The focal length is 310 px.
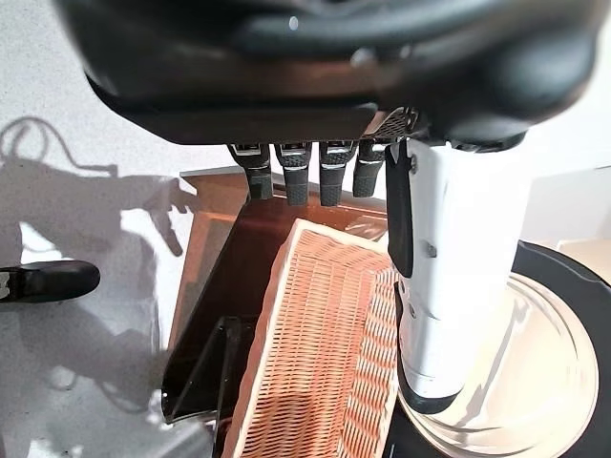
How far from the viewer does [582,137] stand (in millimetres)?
1573

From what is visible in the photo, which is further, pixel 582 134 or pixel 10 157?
pixel 582 134

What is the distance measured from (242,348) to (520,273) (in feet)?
1.418

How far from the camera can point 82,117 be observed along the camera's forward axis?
20.80 inches

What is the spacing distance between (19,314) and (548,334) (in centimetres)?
78.2

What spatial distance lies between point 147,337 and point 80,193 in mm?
288

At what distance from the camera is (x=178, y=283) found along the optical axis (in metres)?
0.626

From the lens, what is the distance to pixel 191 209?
0.647 meters

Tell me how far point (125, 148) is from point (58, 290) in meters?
0.266

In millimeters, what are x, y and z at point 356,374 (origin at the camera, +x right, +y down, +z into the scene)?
(60, 230, 471)

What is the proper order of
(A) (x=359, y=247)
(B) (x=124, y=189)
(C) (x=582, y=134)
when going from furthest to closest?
(C) (x=582, y=134) → (B) (x=124, y=189) → (A) (x=359, y=247)

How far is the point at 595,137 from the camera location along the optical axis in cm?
155.9

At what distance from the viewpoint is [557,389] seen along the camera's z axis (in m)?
0.394

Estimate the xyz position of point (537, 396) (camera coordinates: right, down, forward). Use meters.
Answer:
(0.291, 0.228, 0.407)

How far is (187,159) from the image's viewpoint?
0.642m

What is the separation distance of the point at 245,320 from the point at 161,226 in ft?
1.099

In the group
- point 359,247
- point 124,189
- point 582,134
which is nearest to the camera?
point 359,247

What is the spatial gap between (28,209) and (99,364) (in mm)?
287

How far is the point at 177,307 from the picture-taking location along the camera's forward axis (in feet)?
2.046

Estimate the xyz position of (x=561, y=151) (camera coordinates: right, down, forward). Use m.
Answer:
(1.296, -0.386, 1.637)

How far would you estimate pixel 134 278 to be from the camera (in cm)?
57.5

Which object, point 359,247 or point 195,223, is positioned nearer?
point 359,247

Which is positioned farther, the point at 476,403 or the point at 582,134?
the point at 582,134
